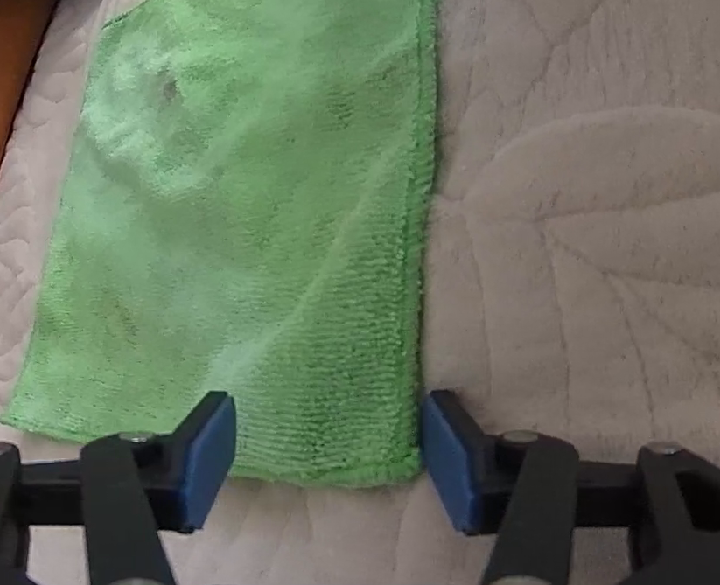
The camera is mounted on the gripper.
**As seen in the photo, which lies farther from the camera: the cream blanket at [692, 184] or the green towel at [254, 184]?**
the green towel

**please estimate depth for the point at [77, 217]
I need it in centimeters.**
31.6 cm

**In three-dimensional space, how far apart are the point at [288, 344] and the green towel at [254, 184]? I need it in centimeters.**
6.3 cm

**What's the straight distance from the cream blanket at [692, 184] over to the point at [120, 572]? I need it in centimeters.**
13.0 cm

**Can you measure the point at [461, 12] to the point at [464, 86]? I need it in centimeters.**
2.8 cm

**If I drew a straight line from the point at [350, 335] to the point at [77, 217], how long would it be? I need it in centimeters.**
20.7 cm

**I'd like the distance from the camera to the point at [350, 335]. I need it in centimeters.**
17.5 cm

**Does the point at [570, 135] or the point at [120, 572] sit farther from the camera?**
the point at [570, 135]

